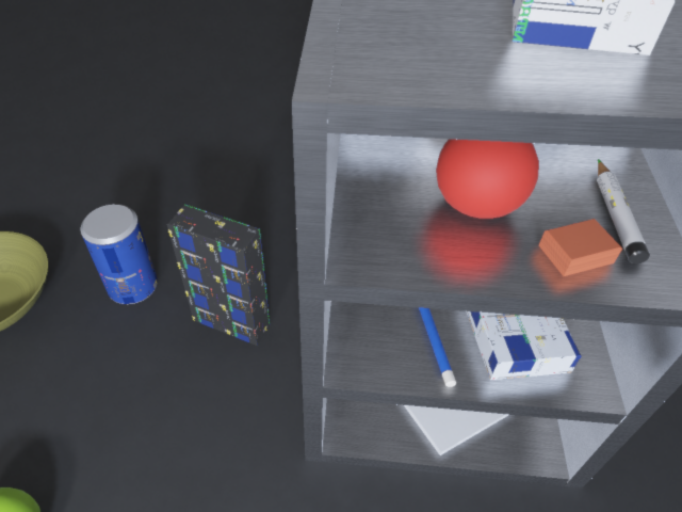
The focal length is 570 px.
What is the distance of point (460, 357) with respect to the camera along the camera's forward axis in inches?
19.89

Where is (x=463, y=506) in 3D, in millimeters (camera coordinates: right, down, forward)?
(120, 248, 573)

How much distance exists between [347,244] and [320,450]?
10.60 inches

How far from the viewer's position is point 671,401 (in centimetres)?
66.1

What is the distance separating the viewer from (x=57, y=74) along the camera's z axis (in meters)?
1.09

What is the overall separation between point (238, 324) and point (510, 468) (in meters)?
0.33

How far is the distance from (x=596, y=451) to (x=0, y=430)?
608 mm

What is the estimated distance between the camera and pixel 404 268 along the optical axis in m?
0.39

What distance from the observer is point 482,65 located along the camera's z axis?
0.30m

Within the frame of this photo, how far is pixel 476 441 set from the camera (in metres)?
0.60

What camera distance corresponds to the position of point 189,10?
1.28 metres

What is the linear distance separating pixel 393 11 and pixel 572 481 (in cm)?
48.3

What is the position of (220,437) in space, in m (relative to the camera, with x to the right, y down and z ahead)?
(-0.131, 0.197, 0.608)

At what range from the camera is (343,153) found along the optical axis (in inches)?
18.53

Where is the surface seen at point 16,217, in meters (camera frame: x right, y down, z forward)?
(-0.488, -0.058, 0.821)

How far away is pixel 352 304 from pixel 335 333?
0.121 feet

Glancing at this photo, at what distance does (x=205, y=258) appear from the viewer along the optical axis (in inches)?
23.49
